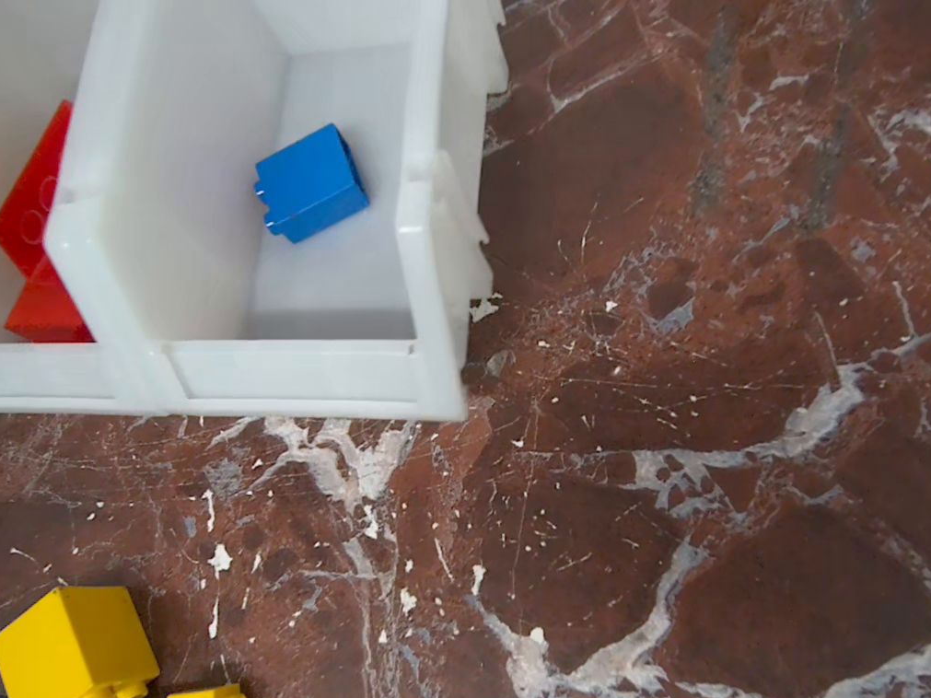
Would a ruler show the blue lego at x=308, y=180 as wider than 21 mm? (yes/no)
Yes
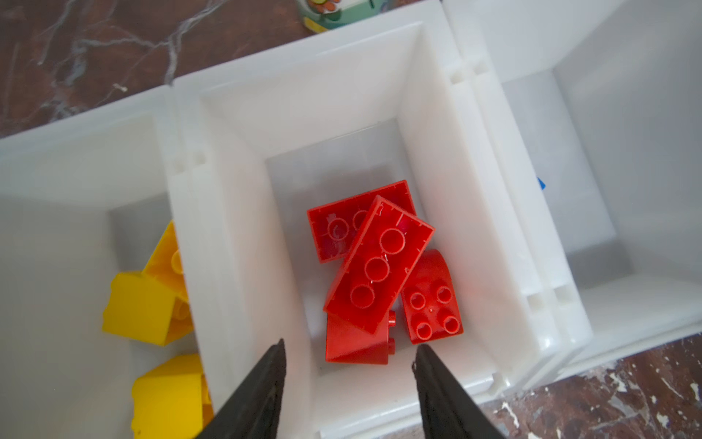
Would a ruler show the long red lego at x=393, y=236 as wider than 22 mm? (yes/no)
Yes
